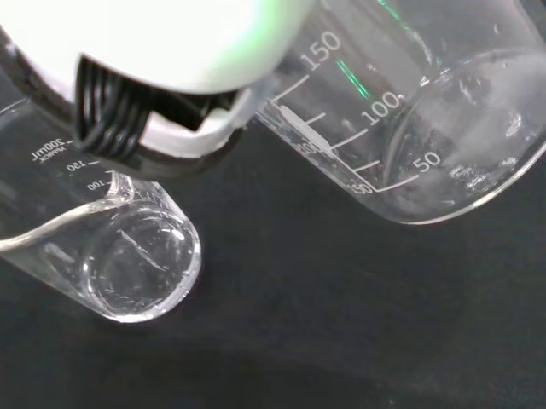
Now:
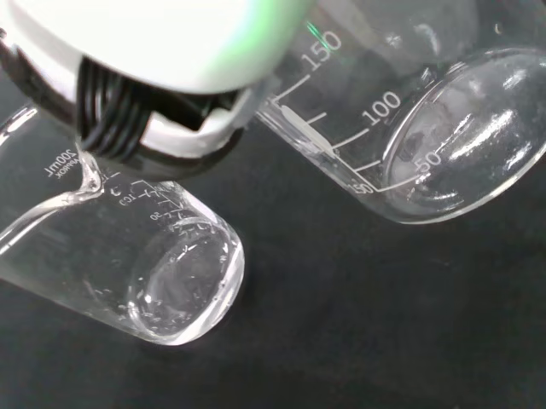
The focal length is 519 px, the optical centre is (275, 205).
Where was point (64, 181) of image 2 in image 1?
[46, 166]
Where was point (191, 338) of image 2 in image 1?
[146, 318]
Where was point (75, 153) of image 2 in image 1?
[64, 143]
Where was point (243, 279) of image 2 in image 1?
[200, 271]
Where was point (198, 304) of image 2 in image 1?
[162, 291]
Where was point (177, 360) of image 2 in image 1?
[133, 337]
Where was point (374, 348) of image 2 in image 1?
[315, 339]
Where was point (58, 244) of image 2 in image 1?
[76, 238]
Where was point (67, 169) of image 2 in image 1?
[52, 155]
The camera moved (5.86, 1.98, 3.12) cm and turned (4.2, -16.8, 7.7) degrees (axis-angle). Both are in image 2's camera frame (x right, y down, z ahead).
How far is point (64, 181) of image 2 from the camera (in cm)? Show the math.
Match in image 1: (46, 166)
Lens distortion: small
Without the rotation = (46, 166) rotated by (-4.2, 16.8, -7.7) degrees = (211, 225)
Shift in x = 211 - 64 = 147 px
Pixels from centre = 211 - 275 = -64 px
Depth = (focal length * move right - pixels from centre * move ahead) / shift = (519 * 5.86 - (-64) * 3.12) / 147 = (3041.34 - (-199.68)) / 147 = 3241.02 / 147 = 22.0 cm
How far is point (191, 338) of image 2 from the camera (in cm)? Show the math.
Match in image 1: (146, 318)
Lens distortion: small
Without the rotation = (146, 318) rotated by (-4.2, 16.8, -7.7) degrees = (318, 361)
Shift in x = 318 - 191 = 127 px
Pixels from centre = 318 - 275 = 43 px
Depth = (focal length * move right - pixels from centre * move ahead) / shift = (519 * 5.86 - 43 * 3.12) / 127 = (3041.34 - 134.16) / 127 = 2907.18 / 127 = 22.9 cm
